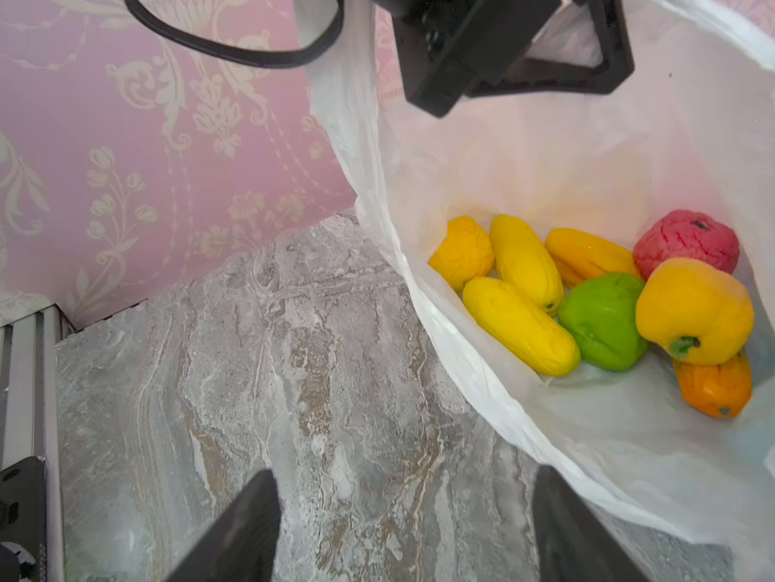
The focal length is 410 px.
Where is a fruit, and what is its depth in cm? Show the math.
Position in the image: (499, 305)
Edges: (468, 282), (574, 368)
Apparent size = √((574 − 468)² + (368 − 282)²) = 136 px
Real size ≈ 11.5 cm
Depth = focal length × real size ÷ apparent size = 410 × 11.5 ÷ 136 = 34.7 cm
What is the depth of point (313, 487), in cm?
30.2
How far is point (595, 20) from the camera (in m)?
0.154
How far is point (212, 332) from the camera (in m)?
0.430
